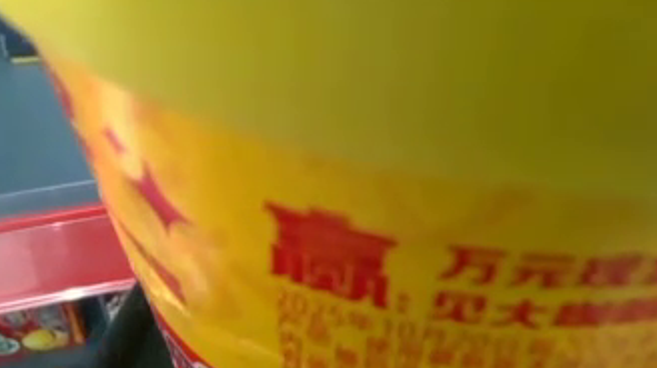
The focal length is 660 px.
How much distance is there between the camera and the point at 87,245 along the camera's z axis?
10.70 inches

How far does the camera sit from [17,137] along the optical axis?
295 millimetres

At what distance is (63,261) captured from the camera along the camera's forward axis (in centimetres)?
27.1

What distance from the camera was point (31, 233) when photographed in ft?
0.86

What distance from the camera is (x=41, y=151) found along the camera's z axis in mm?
290

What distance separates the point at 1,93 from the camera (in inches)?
12.35

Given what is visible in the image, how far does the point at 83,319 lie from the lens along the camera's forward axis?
23.13 inches
